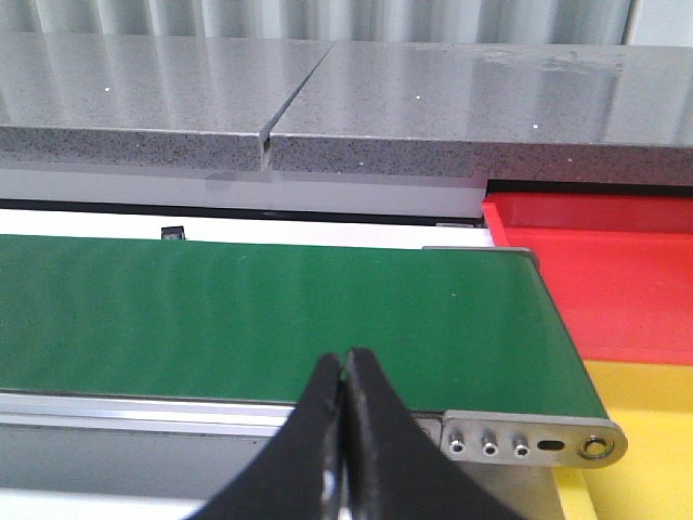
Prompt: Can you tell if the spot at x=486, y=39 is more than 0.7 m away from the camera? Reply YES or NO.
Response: YES

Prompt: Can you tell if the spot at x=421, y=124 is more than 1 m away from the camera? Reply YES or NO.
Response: NO

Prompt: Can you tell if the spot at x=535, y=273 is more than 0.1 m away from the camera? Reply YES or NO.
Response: YES

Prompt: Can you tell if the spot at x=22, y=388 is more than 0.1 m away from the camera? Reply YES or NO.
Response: YES

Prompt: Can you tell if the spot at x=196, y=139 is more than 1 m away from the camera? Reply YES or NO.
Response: NO

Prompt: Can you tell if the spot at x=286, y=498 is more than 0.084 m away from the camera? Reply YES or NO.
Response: NO

